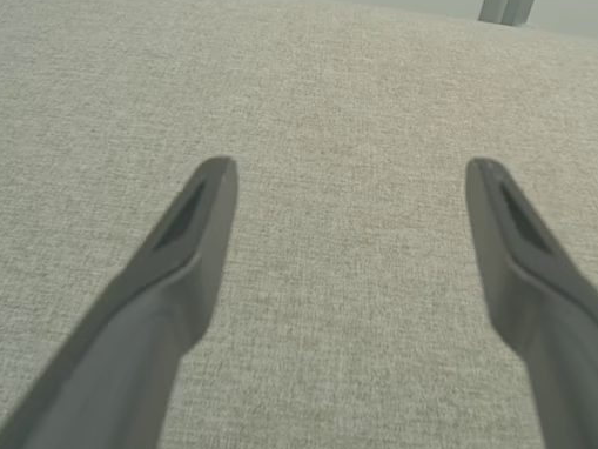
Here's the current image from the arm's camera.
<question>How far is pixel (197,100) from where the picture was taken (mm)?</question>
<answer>Depth: 278 mm.</answer>
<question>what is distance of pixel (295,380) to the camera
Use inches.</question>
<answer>Looks like 7.3 in.</answer>
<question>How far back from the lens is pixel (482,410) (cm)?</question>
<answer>18.2 cm.</answer>
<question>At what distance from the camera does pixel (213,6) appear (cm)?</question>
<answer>Roughly 36.4 cm.</answer>
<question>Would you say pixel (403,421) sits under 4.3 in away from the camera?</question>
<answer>nope</answer>
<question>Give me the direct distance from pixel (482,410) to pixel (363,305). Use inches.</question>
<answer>roughly 1.9 in</answer>
